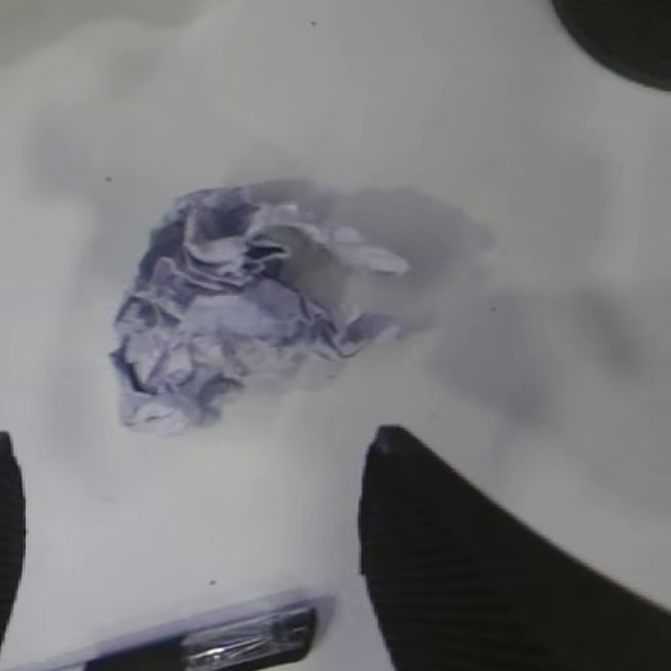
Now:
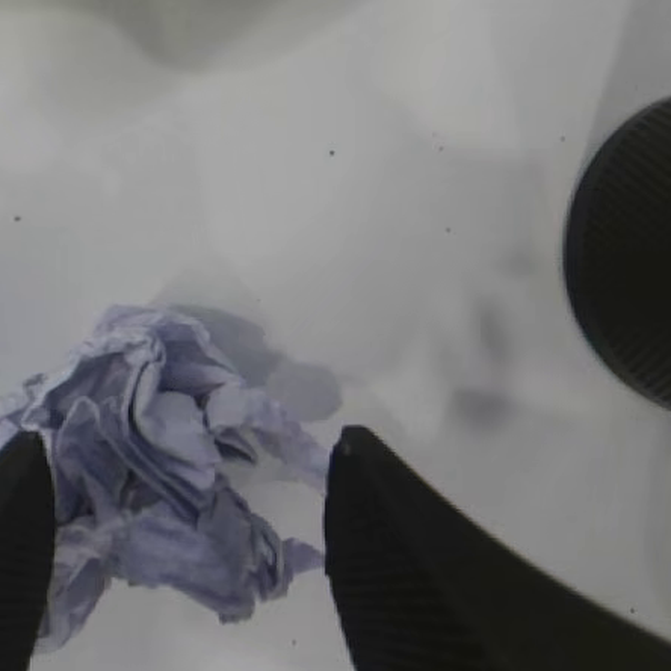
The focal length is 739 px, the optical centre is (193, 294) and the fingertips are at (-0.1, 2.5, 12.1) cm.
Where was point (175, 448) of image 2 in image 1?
[218, 257]
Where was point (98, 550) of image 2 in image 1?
[182, 338]
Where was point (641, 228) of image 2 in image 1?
out of view
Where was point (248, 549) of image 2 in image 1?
[298, 309]
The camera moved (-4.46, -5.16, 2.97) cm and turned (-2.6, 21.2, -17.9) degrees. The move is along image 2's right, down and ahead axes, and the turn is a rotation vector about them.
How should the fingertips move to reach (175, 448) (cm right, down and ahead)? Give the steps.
Match in image 1: (218, 257)
Lens distortion: small
With the camera's turn undone = (218, 257) rotated by (2.6, -21.2, 17.9) degrees = (-44, 186)
Shift in y = 186 - 448 = -262 px
Pixels from centre = 186 - 294 = -108 px
Depth = (focal length * move down - pixels from centre * move ahead) / shift = (739 * (-5.16) - (-108) * 2.97) / (-262) = (-3813.24 - (-320.76)) / (-262) = -3492.48 / (-262) = 13.3 cm
Right of the camera = (x - centre x) * depth / focal length = (175 - 193) * 13.3 / 739 = -0.3 cm
Down from the camera = (y - centre y) * depth / focal length = (448 - 294) * 13.3 / 739 = 2.8 cm
From the fingertips = (right, down, depth) - fingertips = (-0.3, 2.8, 13.3) - (-0.1, 2.5, 12.1) = (-0.2, 0.3, 1.2) cm
Between the fingers? maybe
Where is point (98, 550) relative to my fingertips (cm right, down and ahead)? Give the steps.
Match in image 1: (182, 338)
Lens distortion: small
With the camera's turn undone = (182, 338) rotated by (2.6, -21.2, 17.9) degrees = (-111, 256)
Shift in y = 256 - 550 = -294 px
Pixels from centre = 256 - 294 = -38 px
Depth = (focal length * move down - pixels from centre * move ahead) / shift = (739 * (-5.16) - (-38) * 2.97) / (-294) = (-3813.24 - (-112.86)) / (-294) = -3700.38 / (-294) = 12.6 cm
Right of the camera = (x - centre x) * depth / focal length = (98 - 193) * 12.6 / 739 = -1.6 cm
Down from the camera = (y - centre y) * depth / focal length = (550 - 294) * 12.6 / 739 = 4.4 cm
From the fingertips = (right, down, depth) - fingertips = (-1.6, 4.4, 12.6) - (-0.1, 2.5, 12.1) = (-1.5, 1.9, 0.5) cm
Between the fingers? no
